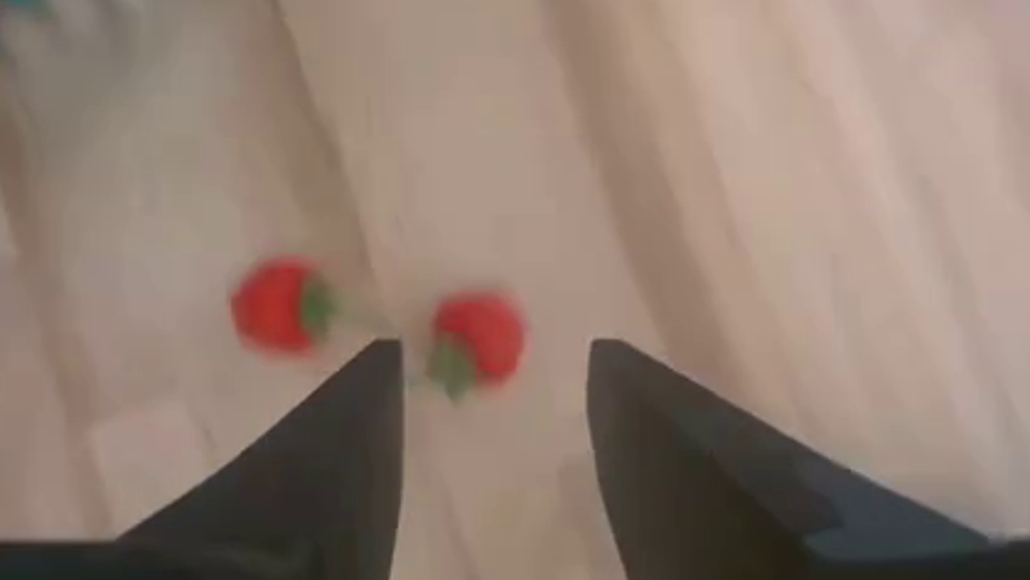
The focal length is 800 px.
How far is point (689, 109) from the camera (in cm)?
37.1
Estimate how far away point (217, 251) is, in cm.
34.2
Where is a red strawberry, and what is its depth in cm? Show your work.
Pixel: (281, 301)
Edges: (249, 342), (319, 273)
Span in the image = sqrt((319 - 249)**2 + (342 - 273)**2) = 98 px
Real span ~ 3.8 cm
Depth = focal length * real span / span in the image = 800 * 3.8 / 98 = 31.0 cm
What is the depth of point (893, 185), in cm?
37.7
